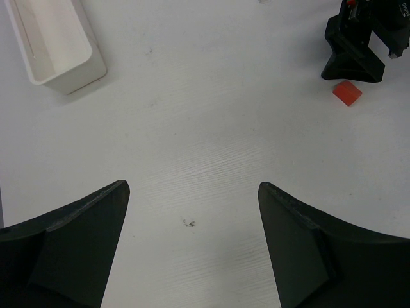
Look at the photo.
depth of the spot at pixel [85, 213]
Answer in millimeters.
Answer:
95 mm
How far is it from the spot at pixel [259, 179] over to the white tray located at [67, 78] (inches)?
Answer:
12.1 in
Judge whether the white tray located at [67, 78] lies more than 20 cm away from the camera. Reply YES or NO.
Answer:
YES
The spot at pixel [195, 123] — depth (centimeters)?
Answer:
36.4 cm
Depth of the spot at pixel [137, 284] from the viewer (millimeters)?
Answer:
338 mm
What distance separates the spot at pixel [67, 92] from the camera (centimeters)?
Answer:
39.3 cm
